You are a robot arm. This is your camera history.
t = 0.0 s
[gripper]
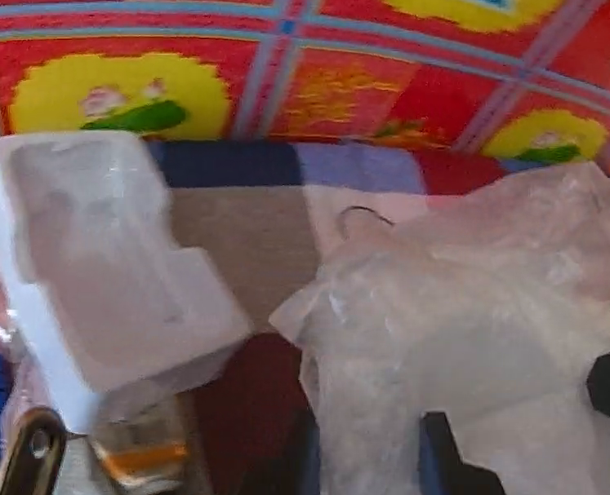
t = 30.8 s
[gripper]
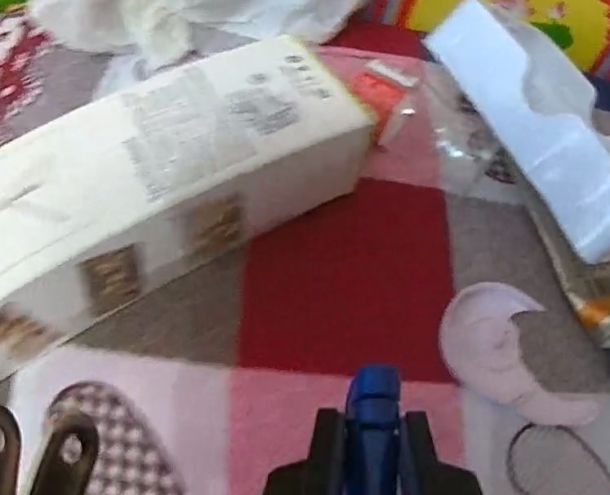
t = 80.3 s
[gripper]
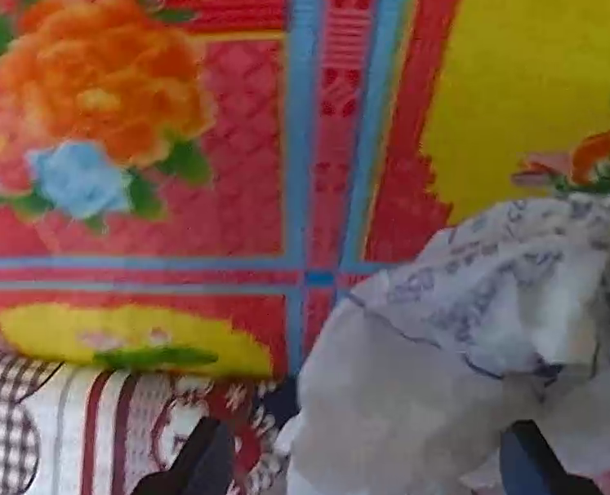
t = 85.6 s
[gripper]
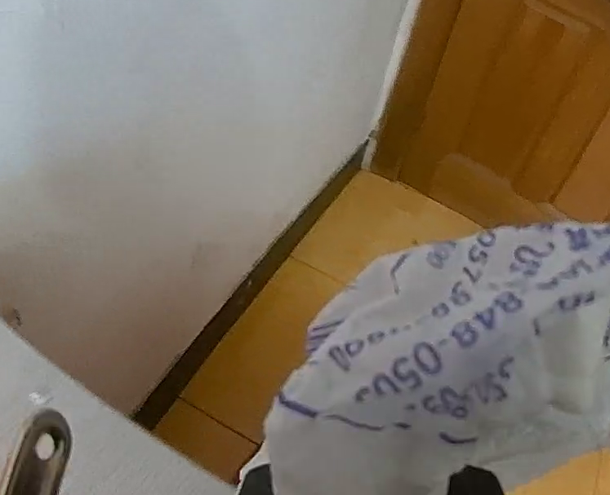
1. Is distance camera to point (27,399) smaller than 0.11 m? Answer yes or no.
no
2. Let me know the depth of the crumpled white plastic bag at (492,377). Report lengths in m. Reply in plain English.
The estimated depth of the crumpled white plastic bag at (492,377) from the camera is 0.073 m.
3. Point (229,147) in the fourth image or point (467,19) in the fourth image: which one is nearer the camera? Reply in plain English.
Weighing point (229,147) in the fourth image against point (467,19) in the fourth image for camera distance, the nearer is point (229,147) in the fourth image.
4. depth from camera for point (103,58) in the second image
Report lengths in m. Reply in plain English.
The depth of point (103,58) in the second image is 0.216 m.
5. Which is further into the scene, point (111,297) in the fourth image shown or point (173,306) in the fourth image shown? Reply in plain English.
Of point (111,297) in the fourth image shown and point (173,306) in the fourth image shown, the one farther from the camera is point (173,306) in the fourth image shown.
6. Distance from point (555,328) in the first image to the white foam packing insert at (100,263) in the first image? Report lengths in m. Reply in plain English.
Taking depth into account, the white foam packing insert at (100,263) in the first image and point (555,328) in the first image are 0.160 m apart.
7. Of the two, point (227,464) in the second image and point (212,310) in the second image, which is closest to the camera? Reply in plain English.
Looking at point (227,464) in the second image and point (212,310) in the second image, the camera sits closer to point (227,464) in the second image.
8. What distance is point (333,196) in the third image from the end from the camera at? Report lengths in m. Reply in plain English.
From the lens, point (333,196) in the third image from the end is about 0.179 m away.
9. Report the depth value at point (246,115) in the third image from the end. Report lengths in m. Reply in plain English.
The estimated depth of point (246,115) in the third image from the end from the camera is 0.151 m.
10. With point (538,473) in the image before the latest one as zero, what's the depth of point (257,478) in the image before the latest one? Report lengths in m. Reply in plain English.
The difference in camera distance, point (257,478) in the image before the latest one minus point (538,473) in the image before the latest one, is 0.099 m.
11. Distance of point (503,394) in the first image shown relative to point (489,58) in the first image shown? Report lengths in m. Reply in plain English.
As the crow flies, point (489,58) in the first image shown to point (503,394) in the first image shown is 0.205 m.
